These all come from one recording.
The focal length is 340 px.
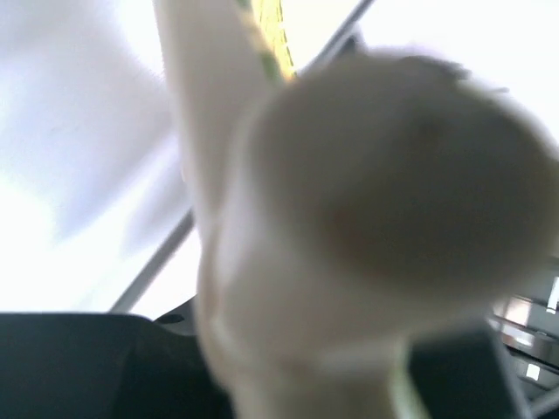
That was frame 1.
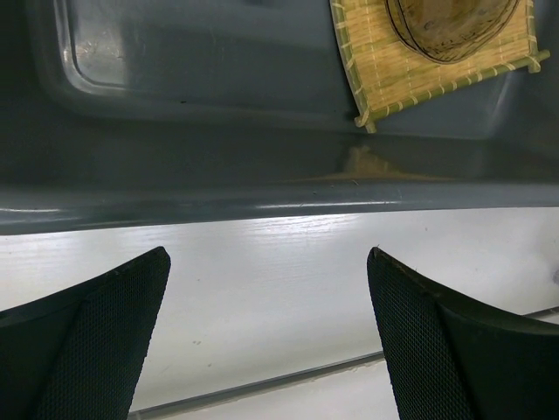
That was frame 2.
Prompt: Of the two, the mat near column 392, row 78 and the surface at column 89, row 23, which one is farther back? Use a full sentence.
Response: As for the mat near column 392, row 78 and the surface at column 89, row 23, the farther away is the mat near column 392, row 78.

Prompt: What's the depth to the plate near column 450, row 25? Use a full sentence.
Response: The camera sees the plate near column 450, row 25 at a depth of 30.5 centimetres.

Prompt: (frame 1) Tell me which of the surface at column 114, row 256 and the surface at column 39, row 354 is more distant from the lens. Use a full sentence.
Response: In terms of distance to the camera, between the surface at column 114, row 256 and the surface at column 39, row 354 the larger belongs to the surface at column 114, row 256.

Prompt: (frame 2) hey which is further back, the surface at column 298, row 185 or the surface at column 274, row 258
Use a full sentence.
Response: In terms of distance to the camera, between the surface at column 298, row 185 and the surface at column 274, row 258 the larger belongs to the surface at column 274, row 258.

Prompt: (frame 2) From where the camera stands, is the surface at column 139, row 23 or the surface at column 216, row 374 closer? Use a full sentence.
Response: Of the surface at column 139, row 23 and the surface at column 216, row 374, the lower depth value goes to the surface at column 139, row 23.

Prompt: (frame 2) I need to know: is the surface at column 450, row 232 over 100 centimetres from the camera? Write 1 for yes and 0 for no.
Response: 0

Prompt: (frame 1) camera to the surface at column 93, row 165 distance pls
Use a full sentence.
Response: Relative to the camera, the surface at column 93, row 165 sits at a depth of 23.8 centimetres.

